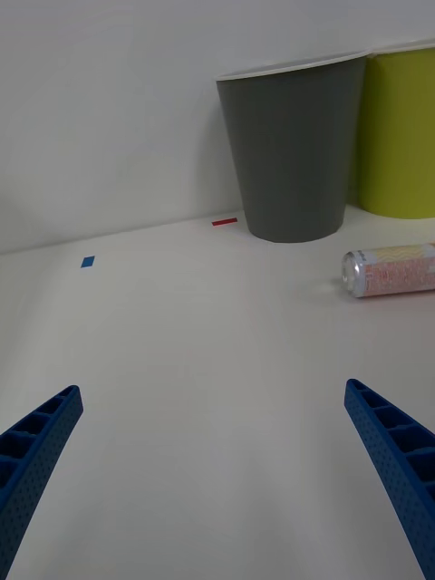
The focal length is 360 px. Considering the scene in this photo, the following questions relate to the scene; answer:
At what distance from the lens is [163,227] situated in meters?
0.659

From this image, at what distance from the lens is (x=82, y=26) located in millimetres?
503

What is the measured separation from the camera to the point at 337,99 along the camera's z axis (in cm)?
42.4

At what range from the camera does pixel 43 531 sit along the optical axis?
0.784 ft

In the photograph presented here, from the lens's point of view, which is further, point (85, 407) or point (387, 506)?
point (85, 407)

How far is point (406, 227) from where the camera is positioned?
532 mm

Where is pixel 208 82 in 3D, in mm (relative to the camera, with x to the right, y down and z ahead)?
(-12, -332, 559)

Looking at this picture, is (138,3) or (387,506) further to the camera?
(138,3)

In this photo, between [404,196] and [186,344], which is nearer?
[186,344]

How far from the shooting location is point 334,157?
1.552 ft

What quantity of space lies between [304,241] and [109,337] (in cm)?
31.4

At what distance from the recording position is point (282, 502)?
23.3cm

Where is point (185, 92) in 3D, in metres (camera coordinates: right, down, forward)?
(-0.049, -0.316, 0.562)

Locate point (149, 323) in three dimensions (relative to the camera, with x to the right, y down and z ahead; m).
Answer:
(-0.080, 0.037, 0.425)

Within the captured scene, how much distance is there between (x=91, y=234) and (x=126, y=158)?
15.8 centimetres

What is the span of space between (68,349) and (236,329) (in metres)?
0.192

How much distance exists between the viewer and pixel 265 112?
433mm

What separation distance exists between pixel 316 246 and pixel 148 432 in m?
0.355

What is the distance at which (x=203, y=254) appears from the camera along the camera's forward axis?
1.812ft

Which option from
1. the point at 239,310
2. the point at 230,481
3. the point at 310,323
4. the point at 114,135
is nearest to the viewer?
the point at 230,481

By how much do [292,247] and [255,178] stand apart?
0.372ft

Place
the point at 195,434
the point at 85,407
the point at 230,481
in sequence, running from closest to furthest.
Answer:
the point at 230,481
the point at 195,434
the point at 85,407

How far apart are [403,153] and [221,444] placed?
0.467 meters
